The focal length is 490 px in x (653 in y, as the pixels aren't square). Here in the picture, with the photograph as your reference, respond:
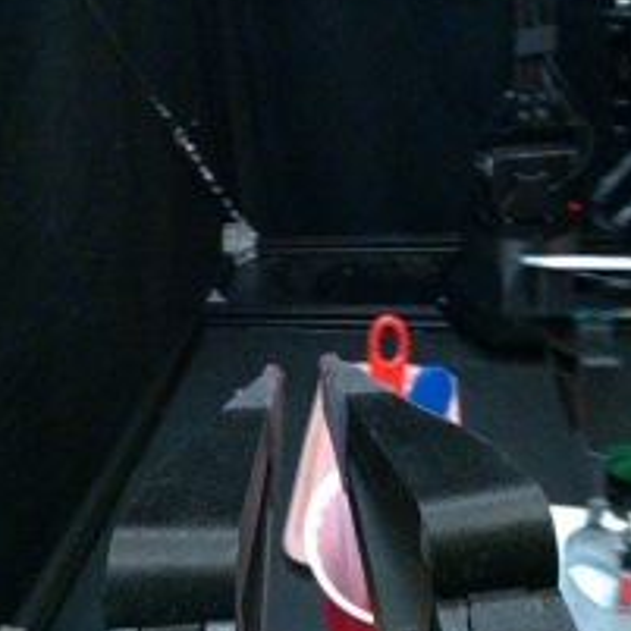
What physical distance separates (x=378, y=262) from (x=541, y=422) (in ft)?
0.993

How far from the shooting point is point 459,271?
2.018 ft

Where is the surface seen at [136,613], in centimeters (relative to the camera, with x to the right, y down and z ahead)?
(-2.5, 3.2, 6.8)

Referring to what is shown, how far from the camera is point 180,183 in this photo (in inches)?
24.01

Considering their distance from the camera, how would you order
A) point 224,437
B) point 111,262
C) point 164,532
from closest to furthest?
point 164,532 → point 224,437 → point 111,262

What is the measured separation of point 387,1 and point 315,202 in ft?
0.786

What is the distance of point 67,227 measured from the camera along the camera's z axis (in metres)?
0.428

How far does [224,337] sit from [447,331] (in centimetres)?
27.4

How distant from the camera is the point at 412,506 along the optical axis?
0.260ft

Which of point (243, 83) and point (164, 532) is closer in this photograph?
point (164, 532)

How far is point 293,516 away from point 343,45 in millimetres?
512

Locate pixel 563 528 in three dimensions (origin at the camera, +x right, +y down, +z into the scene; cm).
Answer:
(19.2, 12.4, 38.7)

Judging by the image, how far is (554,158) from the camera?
0.526 meters

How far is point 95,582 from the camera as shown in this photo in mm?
401

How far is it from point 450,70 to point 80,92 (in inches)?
19.44

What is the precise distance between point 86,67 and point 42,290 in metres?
0.168

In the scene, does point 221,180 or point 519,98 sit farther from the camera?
point 221,180

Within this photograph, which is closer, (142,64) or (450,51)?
(142,64)

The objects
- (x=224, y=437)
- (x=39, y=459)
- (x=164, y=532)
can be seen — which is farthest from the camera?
(x=39, y=459)

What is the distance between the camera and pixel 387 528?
0.112 m

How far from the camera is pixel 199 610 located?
0.226ft

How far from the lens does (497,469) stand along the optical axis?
0.082m

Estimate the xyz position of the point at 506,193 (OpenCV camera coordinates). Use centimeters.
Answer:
(20.9, -10.1, 54.3)
